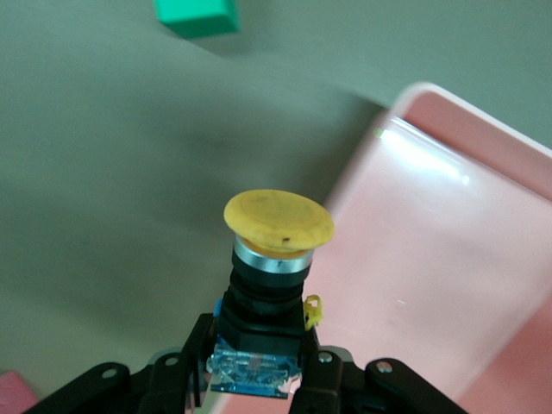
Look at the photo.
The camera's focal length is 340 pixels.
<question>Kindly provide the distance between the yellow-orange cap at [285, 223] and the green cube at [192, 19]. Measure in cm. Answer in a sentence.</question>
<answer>Between the yellow-orange cap at [285, 223] and the green cube at [192, 19], the distance is 19.3 cm.</answer>
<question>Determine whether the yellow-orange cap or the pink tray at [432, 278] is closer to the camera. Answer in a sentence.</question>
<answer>Between the yellow-orange cap and the pink tray at [432, 278], the one more in the foreground is the yellow-orange cap.</answer>
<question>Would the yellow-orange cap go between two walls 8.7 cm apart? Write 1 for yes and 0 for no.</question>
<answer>1</answer>
